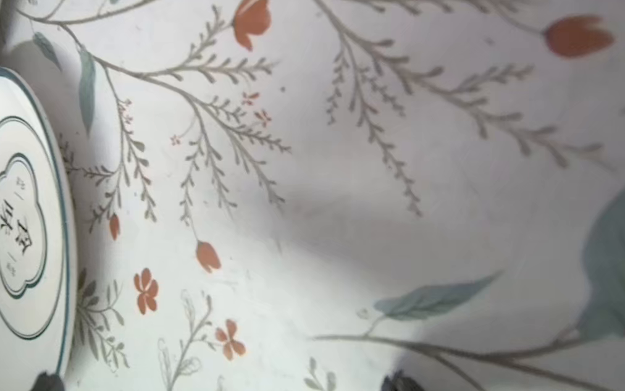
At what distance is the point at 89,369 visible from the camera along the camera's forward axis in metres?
0.18

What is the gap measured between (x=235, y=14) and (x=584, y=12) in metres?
0.09

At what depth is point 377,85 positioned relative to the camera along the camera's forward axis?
10.7 centimetres

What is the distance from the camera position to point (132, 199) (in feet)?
0.52

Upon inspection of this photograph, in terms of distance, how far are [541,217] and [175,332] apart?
0.390 ft

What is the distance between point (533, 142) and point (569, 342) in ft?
0.12

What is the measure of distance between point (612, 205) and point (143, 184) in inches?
5.40

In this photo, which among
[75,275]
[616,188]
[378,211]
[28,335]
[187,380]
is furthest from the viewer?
[28,335]

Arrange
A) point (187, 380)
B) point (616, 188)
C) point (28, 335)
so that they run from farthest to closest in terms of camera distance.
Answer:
1. point (28, 335)
2. point (187, 380)
3. point (616, 188)

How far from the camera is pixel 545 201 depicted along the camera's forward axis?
9.2 centimetres

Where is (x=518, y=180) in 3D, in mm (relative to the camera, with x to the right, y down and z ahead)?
(40, -3, 94)

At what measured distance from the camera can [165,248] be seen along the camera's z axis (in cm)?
15.0

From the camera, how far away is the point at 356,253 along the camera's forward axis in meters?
0.11

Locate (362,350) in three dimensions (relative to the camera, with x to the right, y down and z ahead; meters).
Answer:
(0.011, 0.037, 0.114)

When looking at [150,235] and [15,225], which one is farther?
[15,225]

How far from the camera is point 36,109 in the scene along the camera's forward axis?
176 millimetres

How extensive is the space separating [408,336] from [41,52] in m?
0.21

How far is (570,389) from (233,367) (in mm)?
88

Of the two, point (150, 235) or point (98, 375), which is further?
point (98, 375)

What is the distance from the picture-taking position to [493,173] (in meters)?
0.10

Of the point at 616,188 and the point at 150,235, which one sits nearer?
the point at 616,188

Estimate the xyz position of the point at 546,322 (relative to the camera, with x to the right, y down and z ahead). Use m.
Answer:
(0.044, 0.023, 0.094)

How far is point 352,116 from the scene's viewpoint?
4.34 inches
